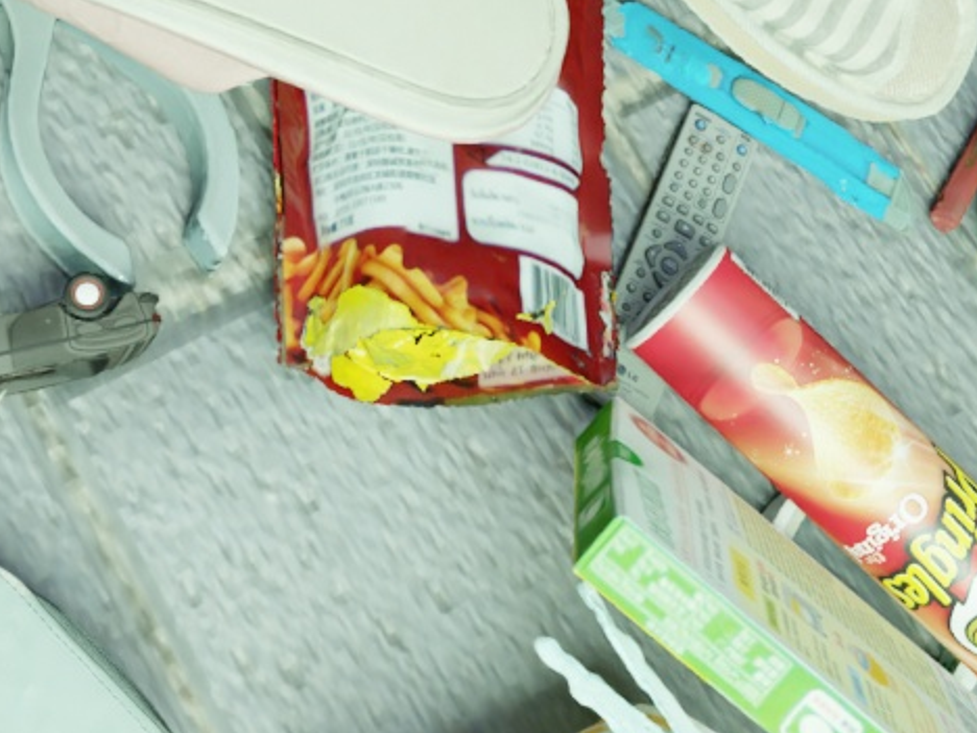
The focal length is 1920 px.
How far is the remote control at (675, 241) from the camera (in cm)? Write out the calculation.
Edges: (721, 119), (618, 397)
Physical size across the line of sight ≈ 11.2 cm
Size in pixels = √((721 − 618)² + (397 − 119)²) = 296 px
Distance from the camera = focal length × physical size ÷ size in pixels = 1920 × 11.2 ÷ 296 = 72.6 cm
